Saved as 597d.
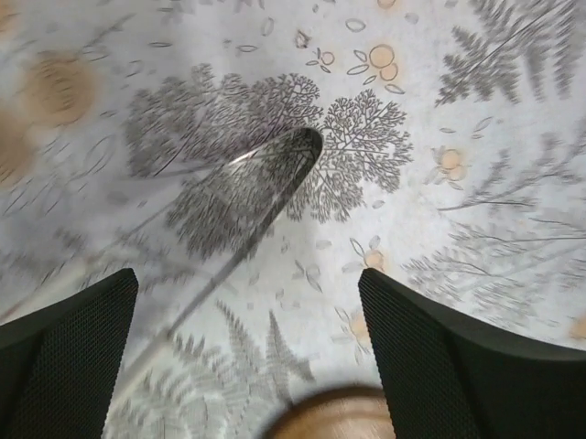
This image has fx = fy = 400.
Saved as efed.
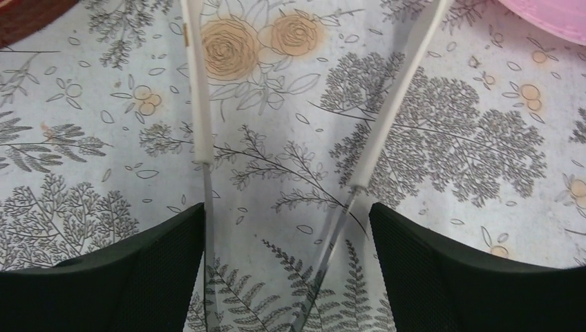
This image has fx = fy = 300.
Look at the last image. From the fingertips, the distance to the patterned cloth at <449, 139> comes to 97 millimetres.
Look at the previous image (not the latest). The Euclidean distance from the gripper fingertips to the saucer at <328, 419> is 118 millimetres.
